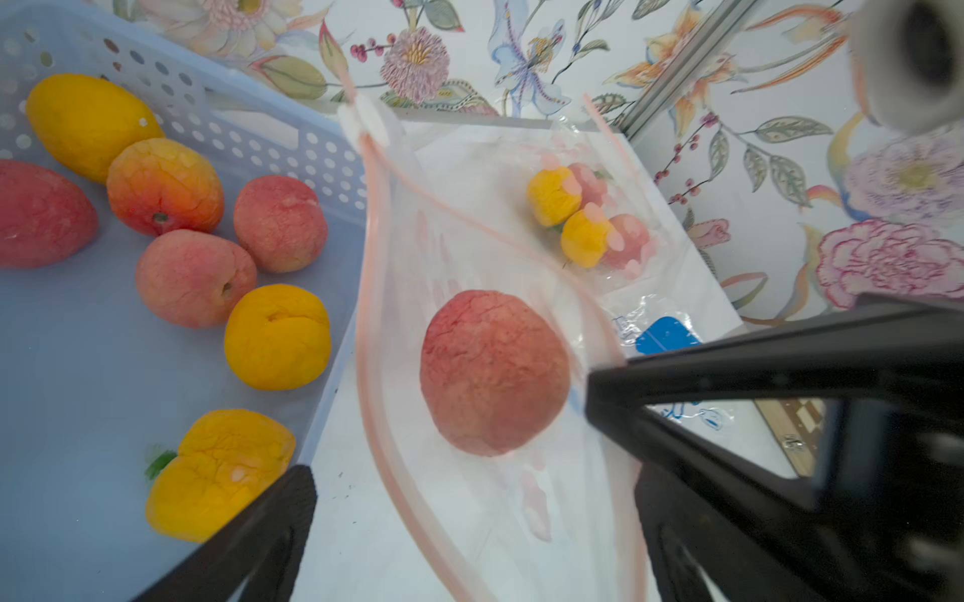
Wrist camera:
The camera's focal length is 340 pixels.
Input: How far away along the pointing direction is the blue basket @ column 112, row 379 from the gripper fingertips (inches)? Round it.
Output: 4 in
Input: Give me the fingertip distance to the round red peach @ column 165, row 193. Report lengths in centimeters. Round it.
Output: 26 cm
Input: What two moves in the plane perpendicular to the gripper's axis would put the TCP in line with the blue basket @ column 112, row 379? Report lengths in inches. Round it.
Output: 9 in to the left and 2 in down
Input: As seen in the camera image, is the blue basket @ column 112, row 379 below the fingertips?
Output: no
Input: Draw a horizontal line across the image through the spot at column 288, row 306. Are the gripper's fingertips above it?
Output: no
